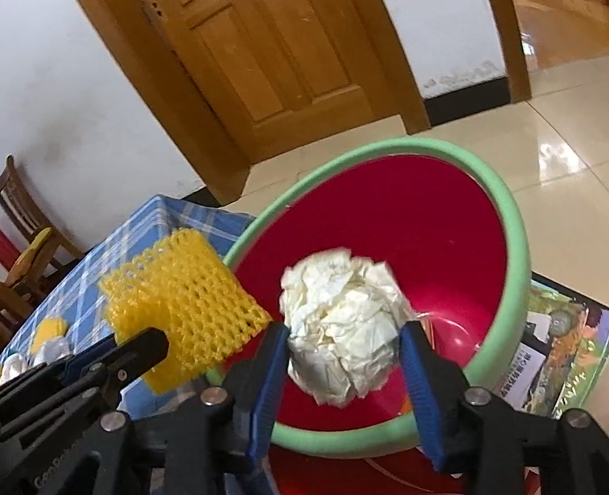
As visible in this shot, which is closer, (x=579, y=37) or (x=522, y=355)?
(x=522, y=355)

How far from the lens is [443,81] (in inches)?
43.42

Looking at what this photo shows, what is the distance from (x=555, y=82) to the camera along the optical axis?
107.5cm

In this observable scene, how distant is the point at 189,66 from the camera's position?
1372 mm

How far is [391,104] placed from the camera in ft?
4.571

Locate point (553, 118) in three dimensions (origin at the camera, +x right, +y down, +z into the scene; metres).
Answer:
(0.873, -0.464, 0.952)

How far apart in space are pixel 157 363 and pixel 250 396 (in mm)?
107

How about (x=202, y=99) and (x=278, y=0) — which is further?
(x=202, y=99)

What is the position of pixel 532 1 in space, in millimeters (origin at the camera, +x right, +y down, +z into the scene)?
(1809, -2044, 1887)

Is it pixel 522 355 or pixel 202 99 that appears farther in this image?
pixel 202 99

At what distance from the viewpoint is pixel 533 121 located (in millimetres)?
987

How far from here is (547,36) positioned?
1.382 meters

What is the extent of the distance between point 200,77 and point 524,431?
1.660 metres

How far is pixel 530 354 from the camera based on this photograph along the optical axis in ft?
1.099

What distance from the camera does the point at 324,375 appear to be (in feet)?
0.381

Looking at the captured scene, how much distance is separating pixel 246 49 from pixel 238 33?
0.265 feet

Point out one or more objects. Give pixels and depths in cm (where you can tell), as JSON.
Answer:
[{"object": "crumpled white paper ball", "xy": [343, 331], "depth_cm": 11.3}, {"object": "book", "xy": [563, 349], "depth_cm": 31.8}, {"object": "net", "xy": [186, 303]}]

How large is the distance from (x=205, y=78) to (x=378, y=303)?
1.588 meters
